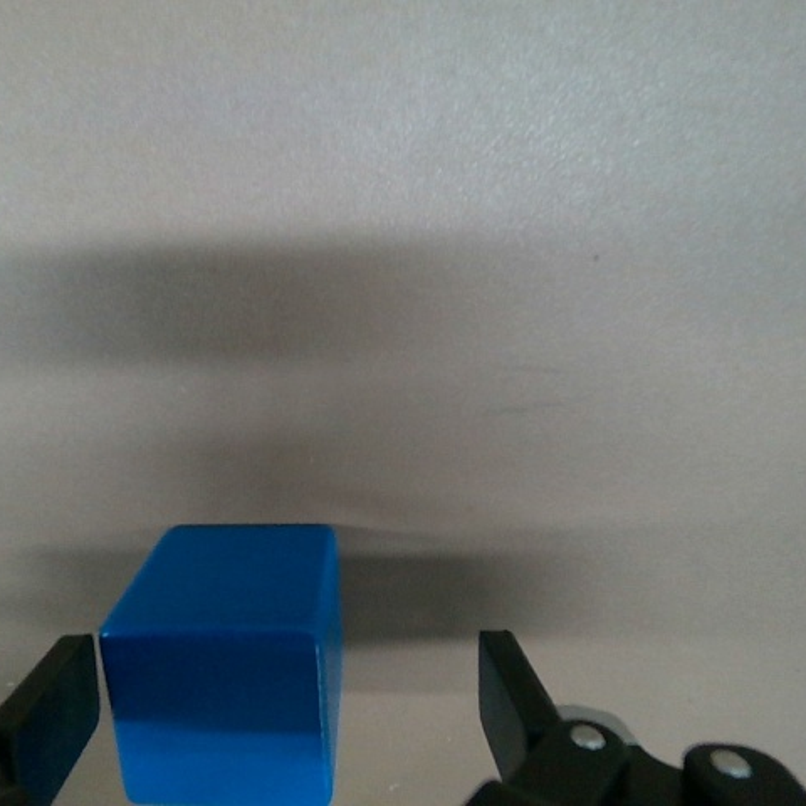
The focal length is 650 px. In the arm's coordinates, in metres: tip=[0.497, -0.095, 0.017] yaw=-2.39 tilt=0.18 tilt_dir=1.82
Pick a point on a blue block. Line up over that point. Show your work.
Blue block: pixel (222, 662)
Going straight down, the gripper lands at: (288, 642)
Error right in the picture ≈ -0.010 m
Error up in the picture ≈ 0.013 m, after correcting for the viewing angle (in raw pixels, the point is below the landing spot)
Picture right, in the arm's axes = (cos(yaw), sin(yaw)) = (cos(-2.39), sin(-2.39)) = (-0.731, -0.683)
Picture up, in the arm's axes = (-sin(yaw), cos(yaw)) = (0.683, -0.731)
Move = error right · picture right + error up · picture up = -0.010 · (-0.731, -0.683) + 0.013 · (0.683, -0.731) = (0.016, -0.003) m
Target = tip + move = (0.497, -0.095) + (0.016, -0.003) = (0.513, -0.098) m
Length of the move = √(0.016² + (-0.003)²) = 0.016 m
Lined up before the move (within 0.02 m)? 0.016 < 0.02, so yes
